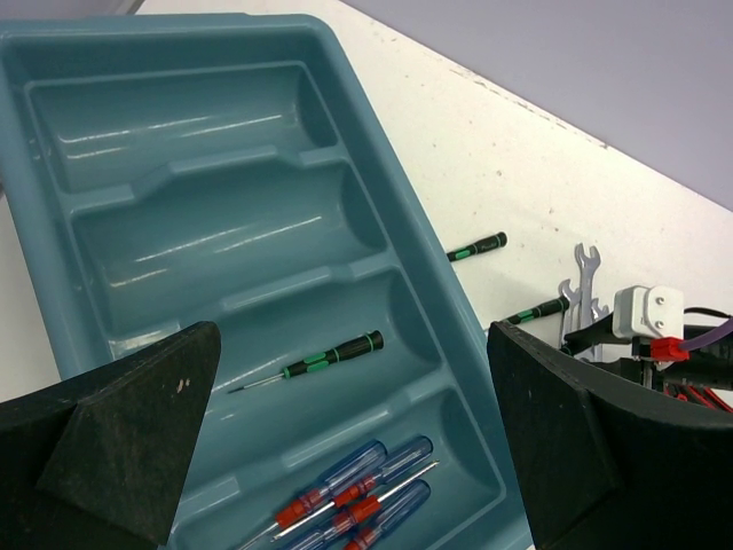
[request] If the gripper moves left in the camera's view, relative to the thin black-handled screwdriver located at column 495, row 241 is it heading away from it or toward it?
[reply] Away from it
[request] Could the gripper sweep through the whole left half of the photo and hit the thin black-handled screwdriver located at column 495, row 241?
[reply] No
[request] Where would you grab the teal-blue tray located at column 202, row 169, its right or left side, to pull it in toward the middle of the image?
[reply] Right
